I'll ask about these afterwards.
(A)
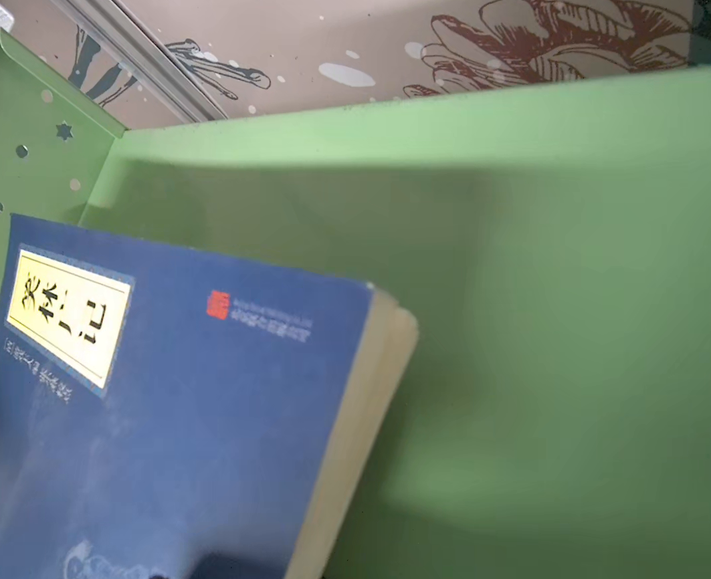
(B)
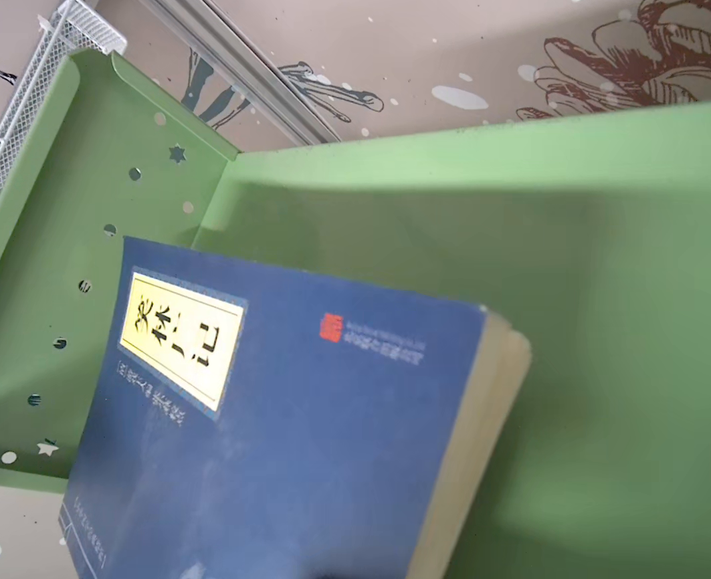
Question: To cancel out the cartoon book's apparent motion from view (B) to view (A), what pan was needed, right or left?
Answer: left

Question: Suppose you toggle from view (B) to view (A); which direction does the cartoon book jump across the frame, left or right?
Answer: left

